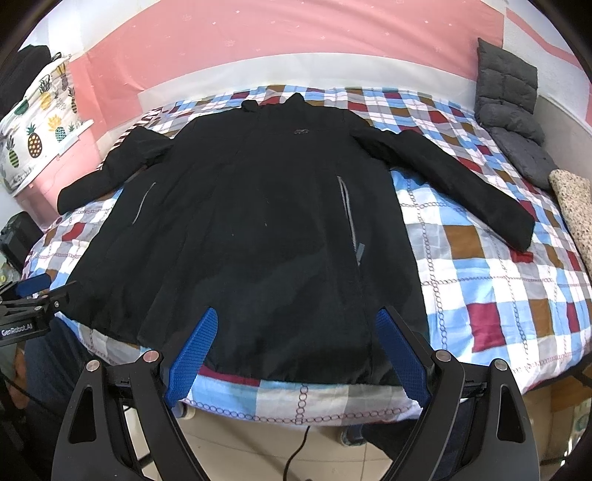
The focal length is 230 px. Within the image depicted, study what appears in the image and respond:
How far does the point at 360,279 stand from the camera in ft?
0.75

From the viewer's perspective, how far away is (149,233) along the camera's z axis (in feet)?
0.93

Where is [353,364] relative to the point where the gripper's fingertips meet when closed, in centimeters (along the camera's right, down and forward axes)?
(4.9, 6.2, 4.4)

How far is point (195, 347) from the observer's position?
8.3cm

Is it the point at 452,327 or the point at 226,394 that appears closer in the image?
the point at 226,394

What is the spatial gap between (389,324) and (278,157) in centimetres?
35.0

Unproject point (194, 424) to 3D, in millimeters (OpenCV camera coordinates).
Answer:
(-280, 493, 453)

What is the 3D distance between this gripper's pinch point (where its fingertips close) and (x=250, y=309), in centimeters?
8.6

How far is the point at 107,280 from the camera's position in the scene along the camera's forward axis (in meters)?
0.24

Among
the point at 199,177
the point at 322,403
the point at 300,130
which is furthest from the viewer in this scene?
the point at 300,130

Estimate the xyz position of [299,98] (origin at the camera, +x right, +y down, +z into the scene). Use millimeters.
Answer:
(13, -417, 535)

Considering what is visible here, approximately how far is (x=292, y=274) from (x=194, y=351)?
0.15 metres

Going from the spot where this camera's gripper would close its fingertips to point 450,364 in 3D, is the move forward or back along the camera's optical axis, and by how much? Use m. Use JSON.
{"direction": "back", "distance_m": 0.067}

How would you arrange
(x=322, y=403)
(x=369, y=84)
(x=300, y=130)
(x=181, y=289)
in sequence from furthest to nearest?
(x=369, y=84), (x=300, y=130), (x=181, y=289), (x=322, y=403)

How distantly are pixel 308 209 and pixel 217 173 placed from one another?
0.18 m

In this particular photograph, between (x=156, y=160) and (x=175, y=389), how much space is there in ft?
1.72

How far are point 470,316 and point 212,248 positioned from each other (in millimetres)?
323

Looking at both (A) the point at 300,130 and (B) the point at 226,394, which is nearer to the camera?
(B) the point at 226,394

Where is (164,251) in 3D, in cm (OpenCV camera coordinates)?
(-15.9, 0.3, 24.9)

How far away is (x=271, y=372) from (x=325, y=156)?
1.136 ft

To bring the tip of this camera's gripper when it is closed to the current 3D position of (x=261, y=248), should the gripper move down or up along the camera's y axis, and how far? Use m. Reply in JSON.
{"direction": "up", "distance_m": 0.037}

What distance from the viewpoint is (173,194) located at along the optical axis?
13.11 inches

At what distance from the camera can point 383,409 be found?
170mm

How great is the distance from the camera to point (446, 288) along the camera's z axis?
0.803ft

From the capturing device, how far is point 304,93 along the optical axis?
2.284 ft

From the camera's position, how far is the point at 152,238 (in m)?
0.28
